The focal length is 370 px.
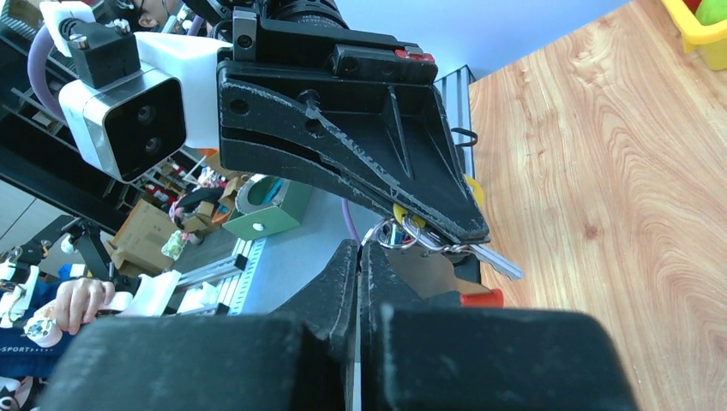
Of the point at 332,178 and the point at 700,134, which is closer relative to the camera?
the point at 332,178

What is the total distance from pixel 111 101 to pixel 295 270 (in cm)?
53.4

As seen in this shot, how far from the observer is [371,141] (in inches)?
6.38

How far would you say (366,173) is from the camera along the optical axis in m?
0.153

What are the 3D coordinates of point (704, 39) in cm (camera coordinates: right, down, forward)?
(31.6, -15.0, 33.5)

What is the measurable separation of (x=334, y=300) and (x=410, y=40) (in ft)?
2.156

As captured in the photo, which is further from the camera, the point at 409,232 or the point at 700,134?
the point at 700,134

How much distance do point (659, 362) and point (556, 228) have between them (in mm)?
147

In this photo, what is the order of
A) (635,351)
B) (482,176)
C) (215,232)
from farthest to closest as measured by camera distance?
(215,232)
(482,176)
(635,351)

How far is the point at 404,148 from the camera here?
0.525 ft

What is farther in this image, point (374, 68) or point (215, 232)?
point (215, 232)

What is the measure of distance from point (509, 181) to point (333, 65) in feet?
1.178

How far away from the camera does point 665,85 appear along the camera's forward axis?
397 millimetres

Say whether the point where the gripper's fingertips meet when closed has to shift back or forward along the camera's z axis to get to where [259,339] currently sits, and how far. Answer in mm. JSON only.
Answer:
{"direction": "back", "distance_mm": 117}

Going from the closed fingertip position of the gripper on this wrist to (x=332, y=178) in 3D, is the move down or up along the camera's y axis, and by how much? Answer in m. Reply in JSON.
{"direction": "up", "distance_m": 0.029}

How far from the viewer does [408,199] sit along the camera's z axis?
150 millimetres

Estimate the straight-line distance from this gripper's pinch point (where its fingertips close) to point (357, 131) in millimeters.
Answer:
52

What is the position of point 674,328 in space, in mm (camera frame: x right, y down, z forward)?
(240, 95, 278)

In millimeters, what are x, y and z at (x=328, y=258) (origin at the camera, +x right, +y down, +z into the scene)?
(-51, 90, 604)

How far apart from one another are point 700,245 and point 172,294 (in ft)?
3.253

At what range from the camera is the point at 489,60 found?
0.656 metres

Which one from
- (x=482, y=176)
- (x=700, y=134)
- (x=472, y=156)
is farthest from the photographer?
(x=472, y=156)

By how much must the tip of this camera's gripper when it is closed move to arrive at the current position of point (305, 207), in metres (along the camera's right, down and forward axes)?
(-0.103, -0.010, 0.593)

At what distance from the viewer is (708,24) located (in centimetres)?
34.8

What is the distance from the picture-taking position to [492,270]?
40.6 centimetres

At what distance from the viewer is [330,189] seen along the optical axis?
0.568ft

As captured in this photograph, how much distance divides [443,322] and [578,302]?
36.2 centimetres
